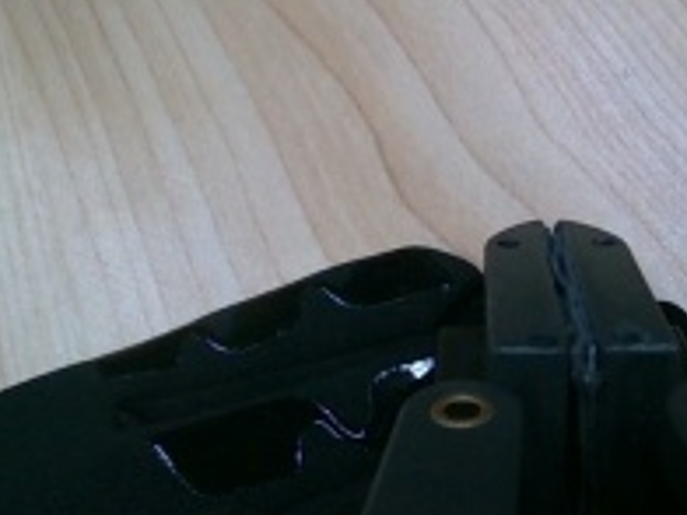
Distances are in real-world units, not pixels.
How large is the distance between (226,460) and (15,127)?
91 mm

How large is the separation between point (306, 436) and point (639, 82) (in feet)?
0.285

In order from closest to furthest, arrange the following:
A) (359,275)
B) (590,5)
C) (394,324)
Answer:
1. (394,324)
2. (359,275)
3. (590,5)

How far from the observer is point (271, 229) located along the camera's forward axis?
13.5 centimetres

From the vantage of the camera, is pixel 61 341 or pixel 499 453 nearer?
pixel 499 453

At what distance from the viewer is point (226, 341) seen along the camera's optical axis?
0.115 metres

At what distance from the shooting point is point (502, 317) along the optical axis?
7.8 cm

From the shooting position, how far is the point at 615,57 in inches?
5.22

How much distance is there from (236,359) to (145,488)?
0.084 ft

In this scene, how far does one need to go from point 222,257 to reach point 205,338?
2.2 centimetres

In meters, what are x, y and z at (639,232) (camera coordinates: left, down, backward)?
(-0.049, -0.004, -0.119)

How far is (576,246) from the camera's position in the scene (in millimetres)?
89

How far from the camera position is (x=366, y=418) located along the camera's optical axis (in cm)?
8.5

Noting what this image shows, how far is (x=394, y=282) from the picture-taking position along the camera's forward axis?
99 mm

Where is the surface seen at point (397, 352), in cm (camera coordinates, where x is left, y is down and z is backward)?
(-0.7, 1.1, -8.9)

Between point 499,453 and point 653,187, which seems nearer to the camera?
point 499,453

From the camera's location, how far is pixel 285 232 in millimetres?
134

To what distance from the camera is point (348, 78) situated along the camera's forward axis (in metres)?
0.144

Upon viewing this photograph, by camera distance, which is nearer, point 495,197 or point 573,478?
point 573,478

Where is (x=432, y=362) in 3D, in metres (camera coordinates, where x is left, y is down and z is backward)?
(-0.010, 0.012, -0.086)

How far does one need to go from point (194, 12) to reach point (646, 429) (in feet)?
0.408

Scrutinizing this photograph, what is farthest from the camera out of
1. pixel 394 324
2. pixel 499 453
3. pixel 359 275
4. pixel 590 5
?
pixel 590 5
